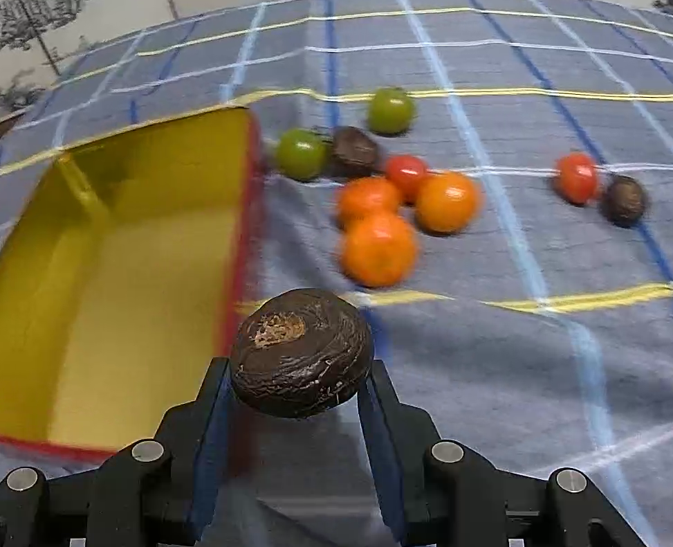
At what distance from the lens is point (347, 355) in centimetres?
11.1

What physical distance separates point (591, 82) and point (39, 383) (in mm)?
546

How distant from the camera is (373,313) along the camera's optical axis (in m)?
0.224

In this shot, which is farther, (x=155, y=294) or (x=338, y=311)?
(x=155, y=294)

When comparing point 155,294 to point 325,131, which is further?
point 325,131

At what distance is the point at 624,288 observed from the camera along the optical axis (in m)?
0.215

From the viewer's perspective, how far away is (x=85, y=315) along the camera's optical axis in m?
0.247

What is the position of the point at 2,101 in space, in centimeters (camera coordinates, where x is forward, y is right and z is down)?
(116.6, -127.8, -66.6)

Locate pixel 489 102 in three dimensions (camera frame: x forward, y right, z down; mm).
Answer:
(335, 137, -148)

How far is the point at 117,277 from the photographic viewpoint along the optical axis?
0.862 ft

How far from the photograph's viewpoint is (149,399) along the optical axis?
0.210 meters

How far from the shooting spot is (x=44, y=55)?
1048mm

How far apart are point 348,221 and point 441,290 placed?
67 millimetres

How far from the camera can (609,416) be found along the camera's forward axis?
17.5 cm

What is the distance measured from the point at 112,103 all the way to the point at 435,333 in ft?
1.429

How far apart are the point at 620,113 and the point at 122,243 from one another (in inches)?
17.63

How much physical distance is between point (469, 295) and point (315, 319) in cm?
13.6

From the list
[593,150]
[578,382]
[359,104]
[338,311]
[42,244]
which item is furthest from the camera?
[359,104]

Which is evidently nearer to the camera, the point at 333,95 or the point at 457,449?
the point at 457,449

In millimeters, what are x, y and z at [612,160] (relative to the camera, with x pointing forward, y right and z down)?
(281, 224, -87)

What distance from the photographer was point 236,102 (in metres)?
0.365

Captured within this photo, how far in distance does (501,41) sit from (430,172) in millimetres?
279

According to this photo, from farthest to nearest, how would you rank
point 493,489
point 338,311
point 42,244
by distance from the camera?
point 42,244 → point 338,311 → point 493,489
